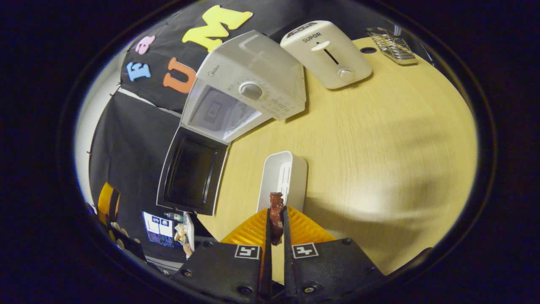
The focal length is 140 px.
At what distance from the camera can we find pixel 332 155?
0.21 meters

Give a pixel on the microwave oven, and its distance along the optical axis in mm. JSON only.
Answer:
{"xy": [246, 88], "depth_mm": 208}

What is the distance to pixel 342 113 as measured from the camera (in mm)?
215

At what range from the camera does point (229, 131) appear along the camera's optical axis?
1.598 feet

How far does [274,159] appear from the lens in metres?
0.24

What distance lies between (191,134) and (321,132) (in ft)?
1.48

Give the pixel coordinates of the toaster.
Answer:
(327, 53)

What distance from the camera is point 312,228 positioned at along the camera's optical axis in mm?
95

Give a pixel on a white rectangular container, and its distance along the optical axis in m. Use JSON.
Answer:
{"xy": [282, 179], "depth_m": 0.239}

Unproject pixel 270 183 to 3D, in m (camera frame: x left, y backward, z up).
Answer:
(0.001, -0.236, -0.056)

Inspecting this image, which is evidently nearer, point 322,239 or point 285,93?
point 322,239

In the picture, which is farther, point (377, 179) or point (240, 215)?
point (240, 215)

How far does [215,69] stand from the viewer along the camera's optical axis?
0.17m

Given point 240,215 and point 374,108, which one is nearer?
point 374,108

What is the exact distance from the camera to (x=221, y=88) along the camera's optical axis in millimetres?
212

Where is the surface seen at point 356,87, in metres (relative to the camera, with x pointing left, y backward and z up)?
(-0.175, -0.200, 0.158)

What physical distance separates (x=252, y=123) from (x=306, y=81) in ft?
0.70

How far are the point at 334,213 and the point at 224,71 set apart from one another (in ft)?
1.02

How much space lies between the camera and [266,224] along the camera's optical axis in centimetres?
10.8

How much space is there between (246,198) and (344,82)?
1.263 feet
